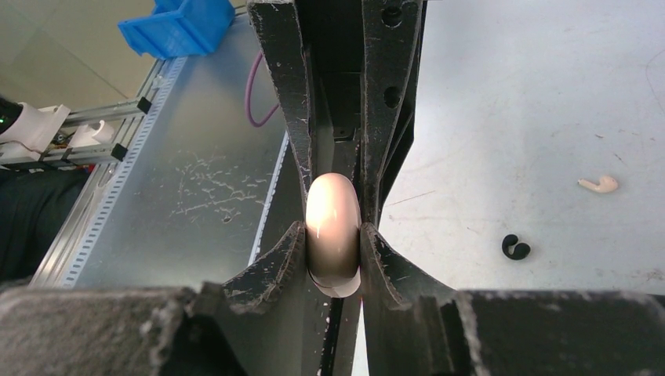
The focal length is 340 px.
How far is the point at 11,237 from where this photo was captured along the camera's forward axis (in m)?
0.715

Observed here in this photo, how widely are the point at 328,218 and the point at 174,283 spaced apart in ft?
1.414

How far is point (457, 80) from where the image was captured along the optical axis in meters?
0.473

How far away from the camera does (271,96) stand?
0.600m

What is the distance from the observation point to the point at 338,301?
1.277ft

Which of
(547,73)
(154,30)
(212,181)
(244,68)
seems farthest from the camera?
(154,30)

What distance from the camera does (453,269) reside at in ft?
1.174

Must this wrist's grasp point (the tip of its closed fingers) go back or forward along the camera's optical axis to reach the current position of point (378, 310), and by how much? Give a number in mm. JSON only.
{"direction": "back", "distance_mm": 70}

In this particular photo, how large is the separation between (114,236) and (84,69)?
1328 millimetres

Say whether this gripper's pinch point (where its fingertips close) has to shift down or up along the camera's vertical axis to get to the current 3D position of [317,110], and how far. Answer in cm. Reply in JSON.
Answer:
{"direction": "up", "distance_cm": 5.6}

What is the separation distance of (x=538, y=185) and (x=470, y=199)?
72mm

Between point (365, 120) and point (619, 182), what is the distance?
0.334 meters

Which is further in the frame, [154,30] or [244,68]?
[154,30]

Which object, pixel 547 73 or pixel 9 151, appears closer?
pixel 547 73

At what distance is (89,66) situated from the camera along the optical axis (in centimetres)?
149.2

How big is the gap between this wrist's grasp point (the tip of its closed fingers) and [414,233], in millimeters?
262

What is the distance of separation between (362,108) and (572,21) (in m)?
0.467

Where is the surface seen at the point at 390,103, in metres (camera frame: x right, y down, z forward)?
(0.024, -0.038, 0.149)

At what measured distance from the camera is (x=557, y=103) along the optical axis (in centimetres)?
40.3

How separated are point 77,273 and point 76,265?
19 millimetres

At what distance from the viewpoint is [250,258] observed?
45.2cm

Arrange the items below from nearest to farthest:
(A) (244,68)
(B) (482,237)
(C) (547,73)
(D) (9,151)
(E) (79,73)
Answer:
1. (B) (482,237)
2. (C) (547,73)
3. (A) (244,68)
4. (D) (9,151)
5. (E) (79,73)

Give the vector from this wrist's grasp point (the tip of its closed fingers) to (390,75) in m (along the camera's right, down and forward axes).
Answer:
(0.023, -0.065, -0.010)

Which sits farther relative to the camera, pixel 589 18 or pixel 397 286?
pixel 589 18

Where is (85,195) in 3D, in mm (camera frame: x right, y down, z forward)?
(-504, 14, 673)

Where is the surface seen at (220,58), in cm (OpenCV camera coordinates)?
(-25.0, -28.4, 73.2)

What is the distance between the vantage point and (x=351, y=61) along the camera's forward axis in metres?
0.163
